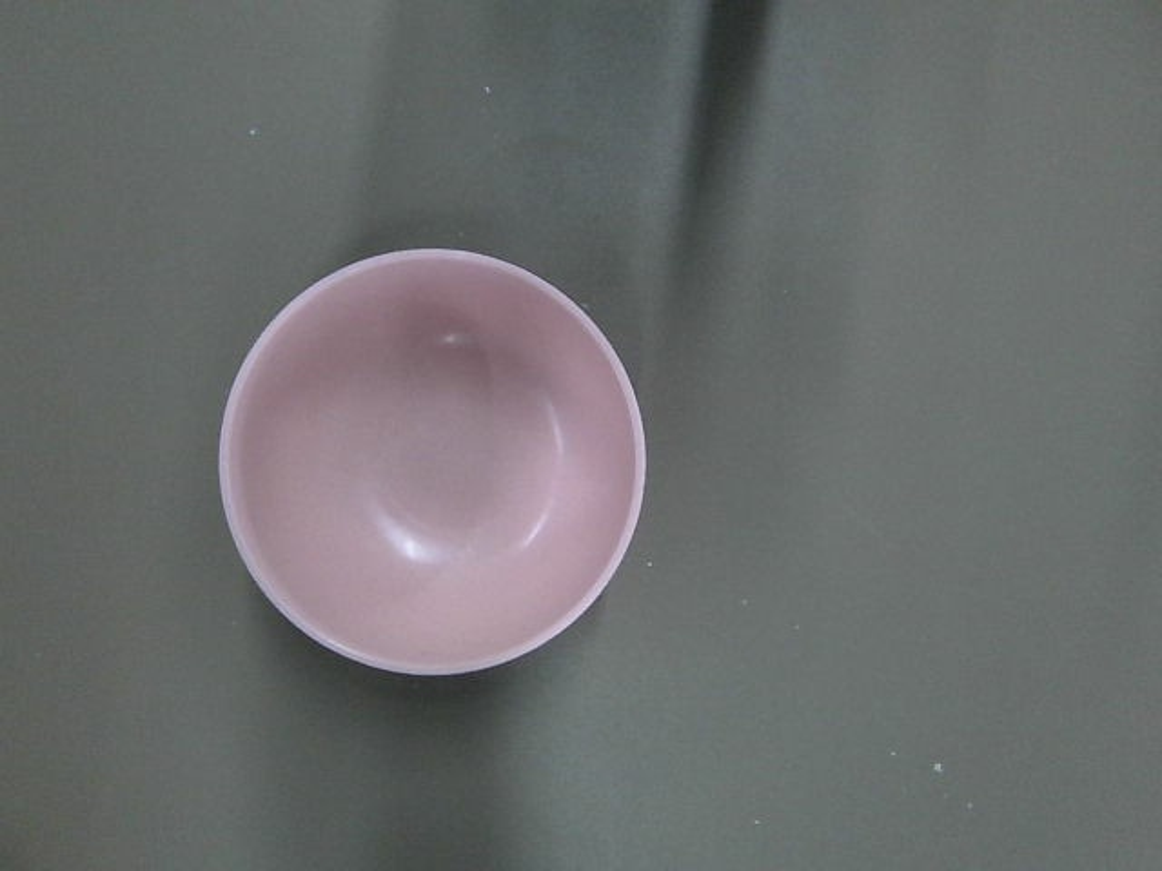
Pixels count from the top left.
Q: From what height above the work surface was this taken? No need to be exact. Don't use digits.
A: three hundred four millimetres
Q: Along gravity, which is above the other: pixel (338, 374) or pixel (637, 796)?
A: pixel (338, 374)
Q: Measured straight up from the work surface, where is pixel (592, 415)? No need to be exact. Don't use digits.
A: twenty-eight millimetres
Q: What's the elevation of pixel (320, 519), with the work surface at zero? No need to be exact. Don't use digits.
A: twenty-eight millimetres
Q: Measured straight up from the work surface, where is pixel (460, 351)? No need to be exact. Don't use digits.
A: sixteen millimetres
